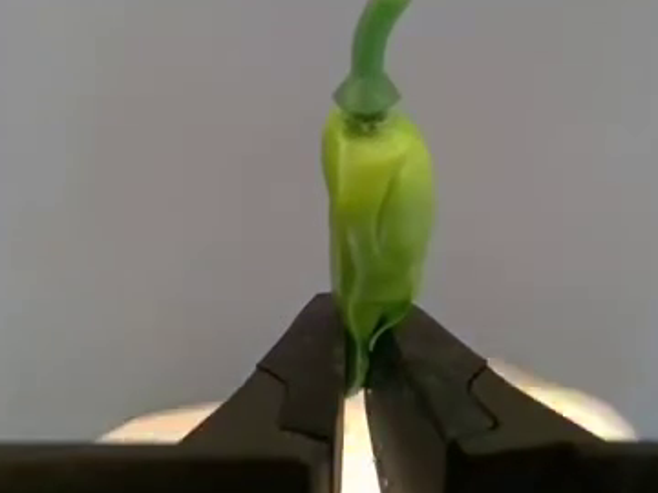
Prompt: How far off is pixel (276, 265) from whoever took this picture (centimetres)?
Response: 25.3 centimetres

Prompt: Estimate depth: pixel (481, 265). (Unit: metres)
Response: 0.248 metres

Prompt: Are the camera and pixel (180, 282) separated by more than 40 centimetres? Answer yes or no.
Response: no

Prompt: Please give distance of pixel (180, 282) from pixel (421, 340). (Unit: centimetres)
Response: 19.0 centimetres

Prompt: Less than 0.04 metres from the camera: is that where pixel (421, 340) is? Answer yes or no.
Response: no

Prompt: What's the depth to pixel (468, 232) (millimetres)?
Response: 248 millimetres

